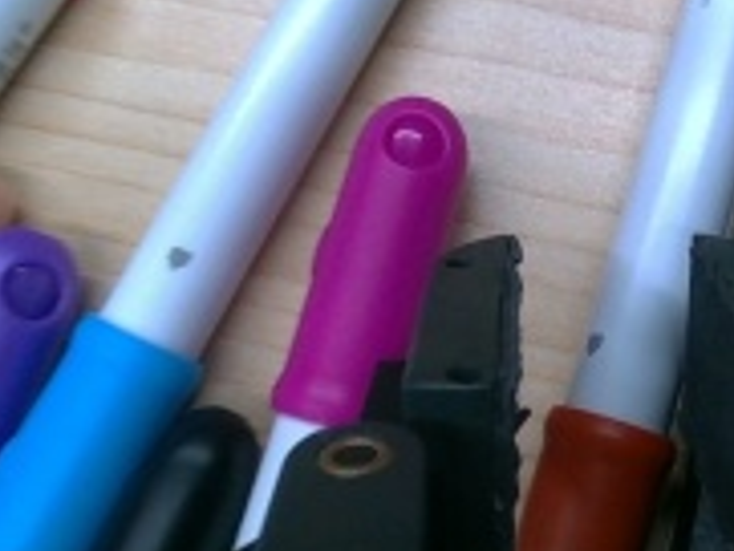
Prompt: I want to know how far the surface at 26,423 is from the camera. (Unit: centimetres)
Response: 12.8 centimetres.

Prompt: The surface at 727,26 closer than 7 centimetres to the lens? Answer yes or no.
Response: No.

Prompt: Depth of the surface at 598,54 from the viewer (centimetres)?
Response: 13.6 centimetres.

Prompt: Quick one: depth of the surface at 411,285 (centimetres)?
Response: 12.2 centimetres.

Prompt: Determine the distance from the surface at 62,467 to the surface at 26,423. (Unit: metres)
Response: 0.009 metres.

